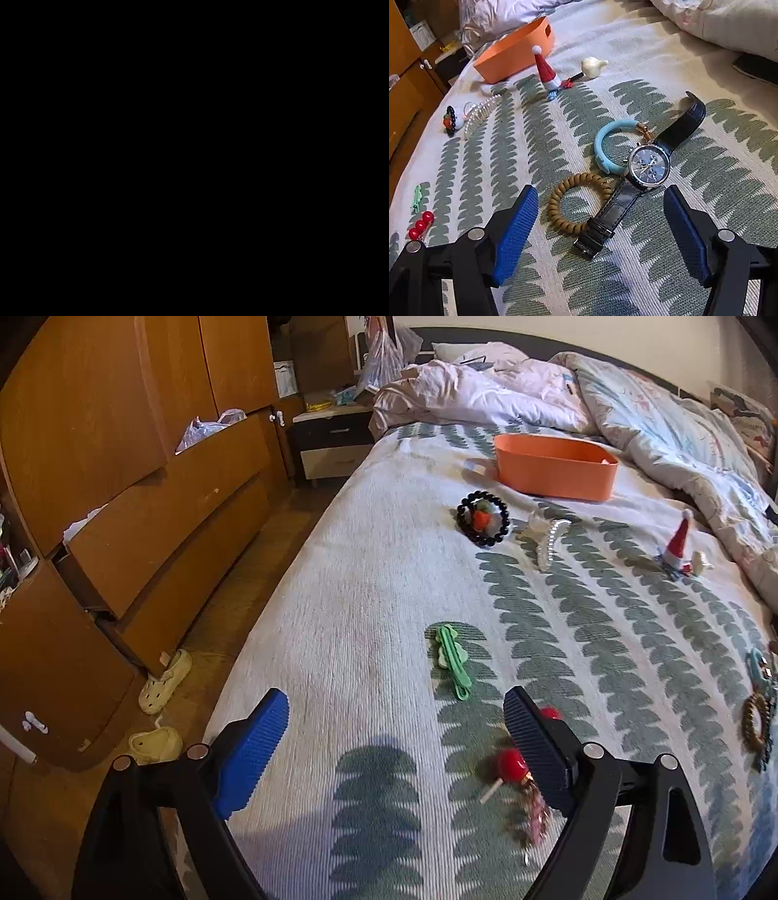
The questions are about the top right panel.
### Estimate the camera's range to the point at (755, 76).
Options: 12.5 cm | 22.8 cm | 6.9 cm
22.8 cm

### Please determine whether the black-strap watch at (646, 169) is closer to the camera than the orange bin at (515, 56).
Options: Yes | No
Yes

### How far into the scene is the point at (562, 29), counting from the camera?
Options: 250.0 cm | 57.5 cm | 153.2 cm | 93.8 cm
57.5 cm

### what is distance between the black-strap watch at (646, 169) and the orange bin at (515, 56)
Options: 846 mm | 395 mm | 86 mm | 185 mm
395 mm

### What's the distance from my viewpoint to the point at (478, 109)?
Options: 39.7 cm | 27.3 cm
39.7 cm

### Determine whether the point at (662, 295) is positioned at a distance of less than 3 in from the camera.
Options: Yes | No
No

